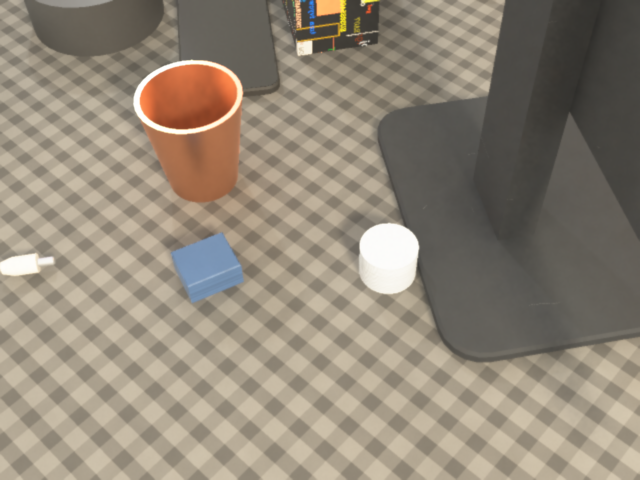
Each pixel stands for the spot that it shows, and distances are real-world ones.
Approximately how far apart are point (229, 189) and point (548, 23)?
259mm

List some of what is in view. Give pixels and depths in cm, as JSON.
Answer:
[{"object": "cap", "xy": [388, 258], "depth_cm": 51.3}, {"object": "cup", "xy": [189, 106], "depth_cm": 57.7}]

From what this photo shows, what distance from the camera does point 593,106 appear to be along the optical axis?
431 mm

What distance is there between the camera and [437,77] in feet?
2.15

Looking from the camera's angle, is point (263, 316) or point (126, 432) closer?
point (126, 432)

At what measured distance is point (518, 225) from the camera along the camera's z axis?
53.2 cm

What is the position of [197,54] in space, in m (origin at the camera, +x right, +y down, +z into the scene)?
(-0.099, -0.150, 0.668)

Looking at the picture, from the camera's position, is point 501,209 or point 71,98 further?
point 71,98

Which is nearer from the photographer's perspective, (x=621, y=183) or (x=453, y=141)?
(x=621, y=183)

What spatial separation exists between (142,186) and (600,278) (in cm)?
31.7

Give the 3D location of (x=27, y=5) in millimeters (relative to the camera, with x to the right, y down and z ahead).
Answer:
(-237, -190, 671)

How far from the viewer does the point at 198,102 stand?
0.58 metres

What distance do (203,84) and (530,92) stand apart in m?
0.23

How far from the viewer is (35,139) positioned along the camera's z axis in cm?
62.3

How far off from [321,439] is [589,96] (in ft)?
0.78

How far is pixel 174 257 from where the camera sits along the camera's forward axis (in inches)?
20.71

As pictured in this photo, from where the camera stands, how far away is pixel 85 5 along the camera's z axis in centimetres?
64.6

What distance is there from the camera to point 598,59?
41.7 centimetres
